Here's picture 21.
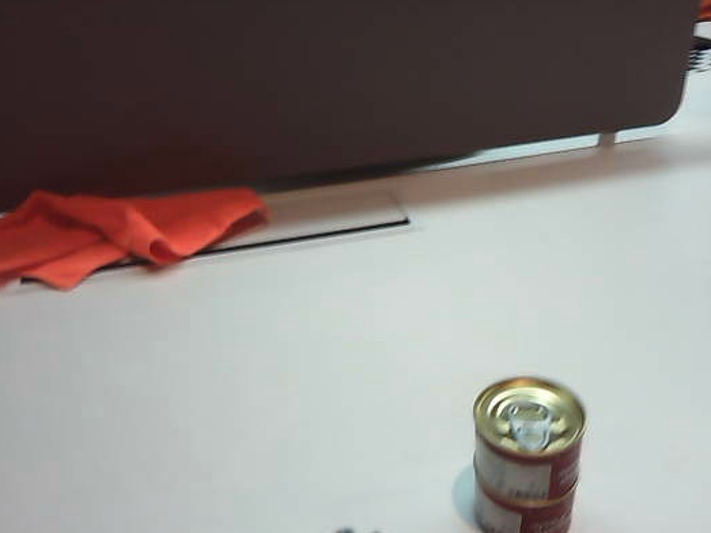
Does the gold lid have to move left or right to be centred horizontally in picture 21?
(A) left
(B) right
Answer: A
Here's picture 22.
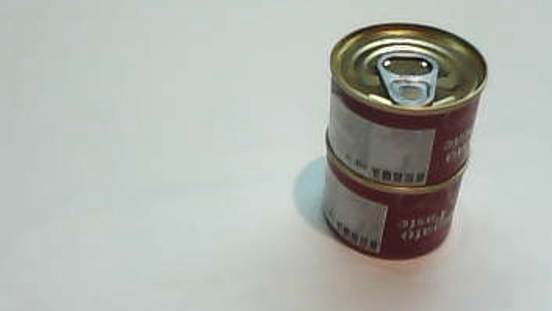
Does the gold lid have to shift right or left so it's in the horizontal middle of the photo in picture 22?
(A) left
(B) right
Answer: A
